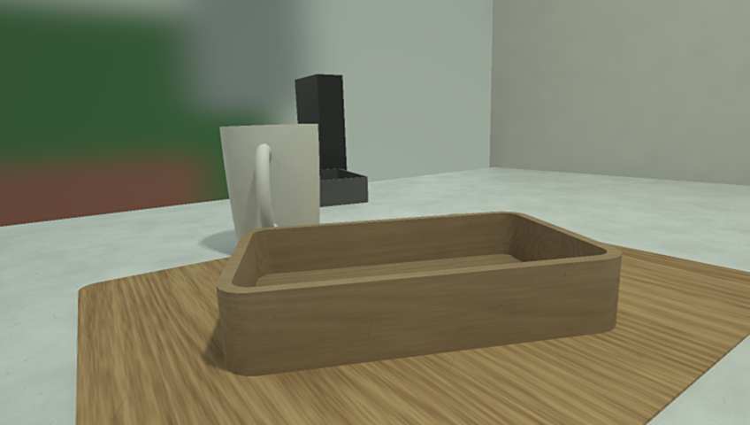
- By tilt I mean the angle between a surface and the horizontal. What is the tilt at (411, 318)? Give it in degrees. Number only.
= 90
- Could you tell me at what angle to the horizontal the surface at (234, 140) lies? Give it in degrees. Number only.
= 89
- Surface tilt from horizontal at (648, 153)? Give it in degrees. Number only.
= 90
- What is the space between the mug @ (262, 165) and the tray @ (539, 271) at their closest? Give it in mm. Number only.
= 13
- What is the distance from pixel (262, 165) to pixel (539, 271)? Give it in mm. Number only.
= 202
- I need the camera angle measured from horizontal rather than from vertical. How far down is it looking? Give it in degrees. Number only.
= 11
